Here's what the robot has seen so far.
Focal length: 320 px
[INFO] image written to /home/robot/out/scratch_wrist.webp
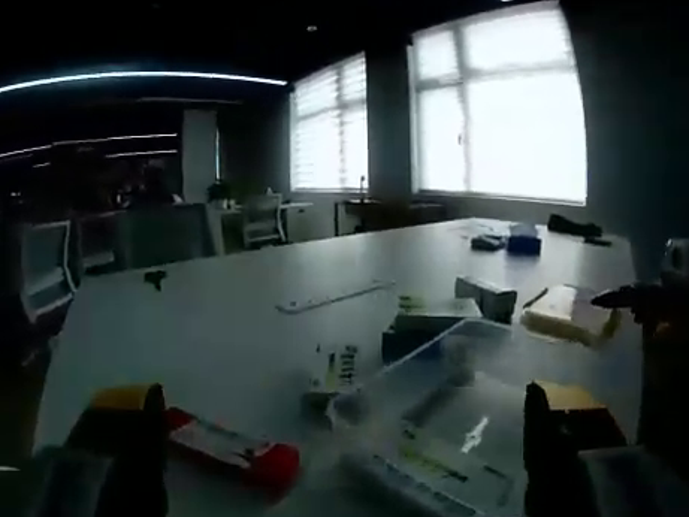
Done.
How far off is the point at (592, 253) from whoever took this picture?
0.96 m
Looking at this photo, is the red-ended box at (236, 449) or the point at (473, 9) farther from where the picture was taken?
the point at (473, 9)
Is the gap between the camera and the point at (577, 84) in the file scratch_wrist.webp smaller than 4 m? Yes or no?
yes
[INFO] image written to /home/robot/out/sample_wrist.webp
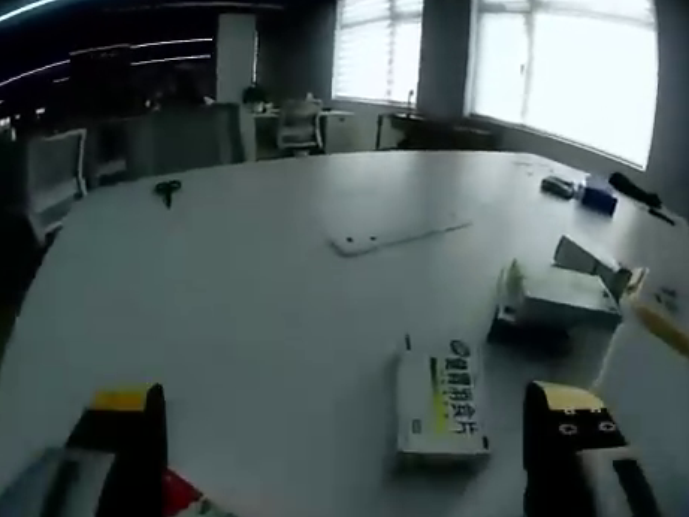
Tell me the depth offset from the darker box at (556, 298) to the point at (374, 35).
3.20 m
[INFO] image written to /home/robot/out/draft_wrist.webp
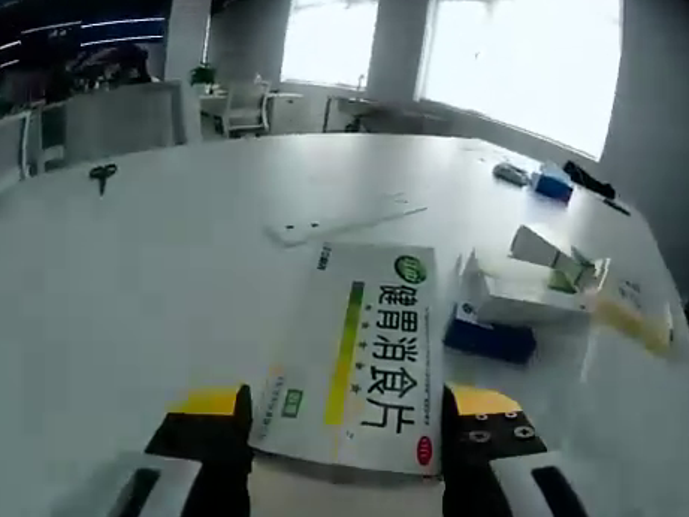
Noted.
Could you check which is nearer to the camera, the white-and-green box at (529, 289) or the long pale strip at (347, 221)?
the white-and-green box
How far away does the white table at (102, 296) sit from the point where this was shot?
0.25 m
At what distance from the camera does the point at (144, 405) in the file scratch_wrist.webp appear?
0.08 m
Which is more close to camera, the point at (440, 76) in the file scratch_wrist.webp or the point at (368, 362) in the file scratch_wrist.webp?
the point at (368, 362) in the file scratch_wrist.webp
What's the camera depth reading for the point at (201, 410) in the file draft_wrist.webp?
0.09 m
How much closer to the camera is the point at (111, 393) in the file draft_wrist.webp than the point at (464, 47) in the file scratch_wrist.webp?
2.21 m
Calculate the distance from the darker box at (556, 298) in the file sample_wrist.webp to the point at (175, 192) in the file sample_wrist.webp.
0.72 m
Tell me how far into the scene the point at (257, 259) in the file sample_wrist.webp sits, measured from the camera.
0.40 m
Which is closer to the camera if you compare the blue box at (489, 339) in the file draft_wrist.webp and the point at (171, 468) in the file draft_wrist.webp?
the point at (171, 468) in the file draft_wrist.webp
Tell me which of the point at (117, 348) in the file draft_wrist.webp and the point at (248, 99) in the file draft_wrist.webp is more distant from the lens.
the point at (248, 99) in the file draft_wrist.webp
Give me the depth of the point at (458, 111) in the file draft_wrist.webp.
2.41 m
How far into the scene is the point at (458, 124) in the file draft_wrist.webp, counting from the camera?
2.46 m
